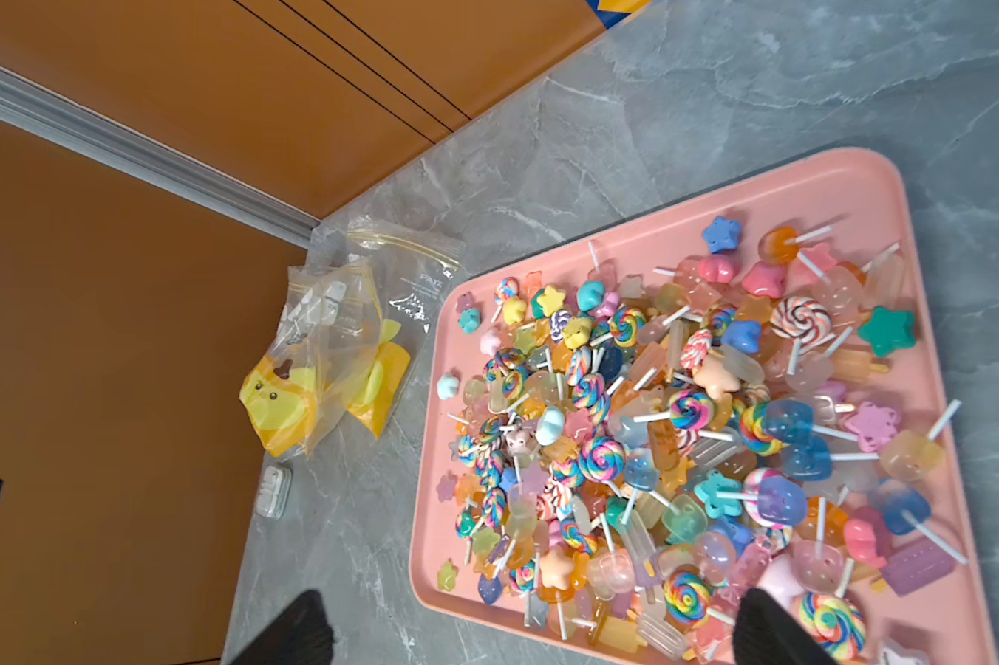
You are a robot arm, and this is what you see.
Ignoring sideways offset, the candies seen at (681, 438) are ahead of the fingertips along the gripper's pointing direction by 16.0cm.
The estimated depth of the pink tray seen at (962, 638) from the camera is 20.5cm.
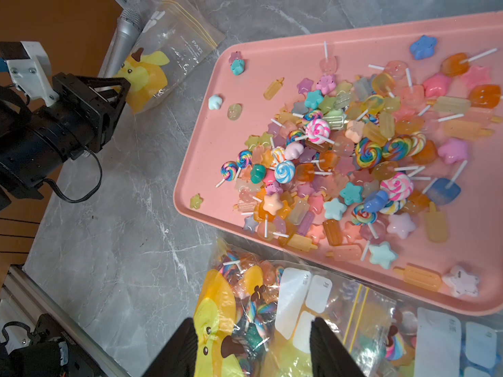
Ignoring sideways offset, the empty ziploc bag seen at (152, 71) is ahead of the fingertips along the gripper's pointing direction by 37.4cm.
The estimated depth of the pink tray seen at (500, 248) from the camera is 19.1cm.
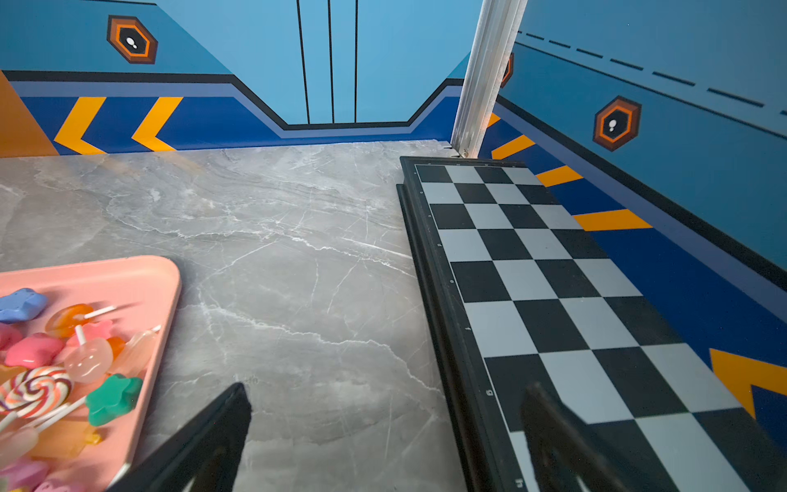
Ignoring sideways offset, the pink tray seen at (141, 276) is ahead of the fingertips along the gripper's pointing direction by 11.8cm.
The estimated depth of the black-and-grey chessboard seen at (553, 276) from the camera is 21.1cm.
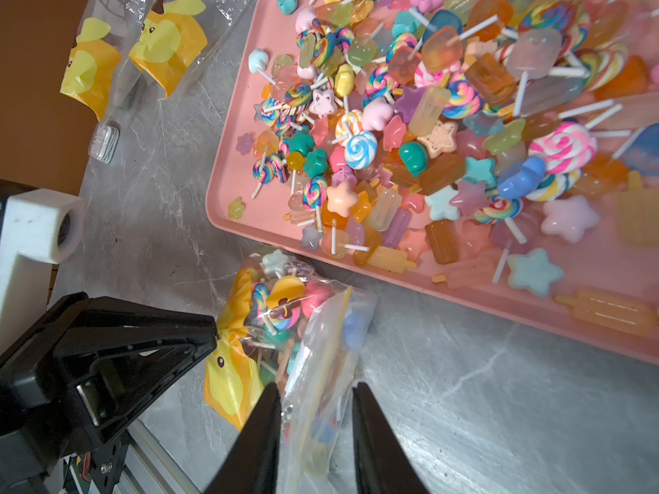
Ignoring sideways offset, the bag seen at (275, 306) is ahead of the fingertips along the gripper's pointing direction by 8.9cm.
